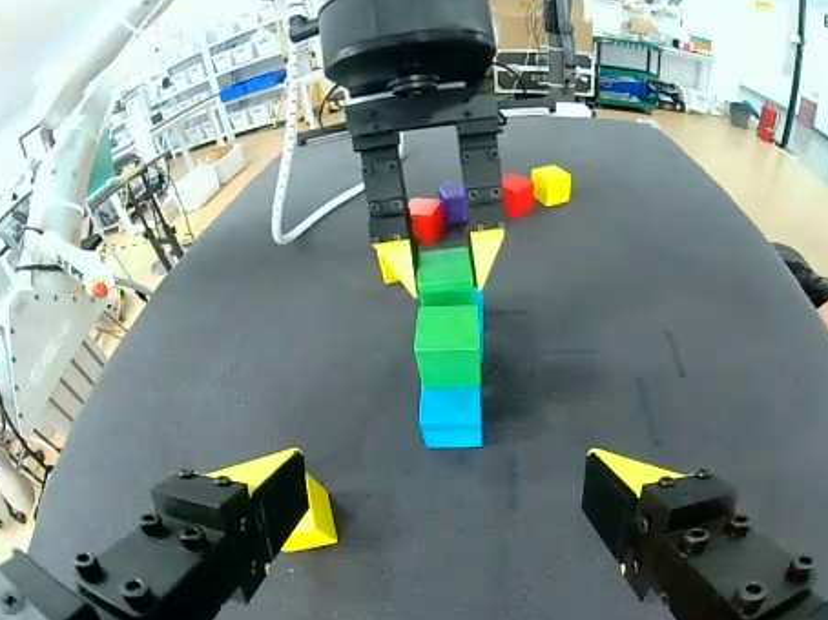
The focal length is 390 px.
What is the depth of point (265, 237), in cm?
38.0
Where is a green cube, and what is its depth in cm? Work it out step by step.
Location: (449, 352)
Edge pixels: (447, 307), (447, 387)
Apparent span = 387 - 307 = 80 px
True span: about 3.9 cm
Depth = focal length * true span / apparent span = 390 * 3.9 / 80 = 19.0 cm
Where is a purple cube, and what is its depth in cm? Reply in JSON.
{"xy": [453, 196], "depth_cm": 33.9}
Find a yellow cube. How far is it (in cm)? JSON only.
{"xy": [553, 179], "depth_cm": 35.4}
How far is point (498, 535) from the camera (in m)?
0.16
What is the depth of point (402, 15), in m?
0.10
